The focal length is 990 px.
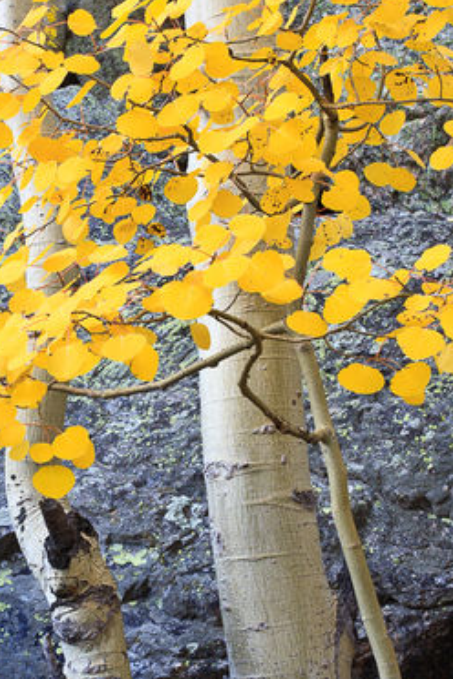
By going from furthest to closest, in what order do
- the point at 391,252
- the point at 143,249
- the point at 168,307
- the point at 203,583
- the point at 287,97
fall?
1. the point at 391,252
2. the point at 203,583
3. the point at 143,249
4. the point at 287,97
5. the point at 168,307

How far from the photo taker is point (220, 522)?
2425mm

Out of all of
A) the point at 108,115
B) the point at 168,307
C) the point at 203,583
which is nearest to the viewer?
the point at 168,307

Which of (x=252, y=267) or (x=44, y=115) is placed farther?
(x=44, y=115)

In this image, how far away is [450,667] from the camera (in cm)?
327

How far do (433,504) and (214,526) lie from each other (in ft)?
4.08

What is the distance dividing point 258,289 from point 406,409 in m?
2.41

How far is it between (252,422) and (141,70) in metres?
0.95

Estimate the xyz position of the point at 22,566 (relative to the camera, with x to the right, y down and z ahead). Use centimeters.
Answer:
(-75, 84, 354)

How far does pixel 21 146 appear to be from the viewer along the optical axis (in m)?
2.23

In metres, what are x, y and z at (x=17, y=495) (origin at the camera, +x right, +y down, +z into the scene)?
(-0.58, 0.43, 2.68)

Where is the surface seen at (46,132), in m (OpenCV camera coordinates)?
(-0.44, -0.50, 2.45)

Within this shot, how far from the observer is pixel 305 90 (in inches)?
73.8

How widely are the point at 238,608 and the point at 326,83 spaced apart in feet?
3.98

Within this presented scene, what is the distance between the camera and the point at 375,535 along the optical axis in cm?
338

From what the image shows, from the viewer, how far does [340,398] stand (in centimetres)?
377

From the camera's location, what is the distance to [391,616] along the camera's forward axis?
10.6 feet

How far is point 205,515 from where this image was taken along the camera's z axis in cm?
355

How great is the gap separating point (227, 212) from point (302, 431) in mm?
571

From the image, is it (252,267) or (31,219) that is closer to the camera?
(252,267)

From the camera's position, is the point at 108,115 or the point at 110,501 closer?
the point at 110,501

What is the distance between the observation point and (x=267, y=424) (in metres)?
2.39

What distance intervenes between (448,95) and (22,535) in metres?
1.54
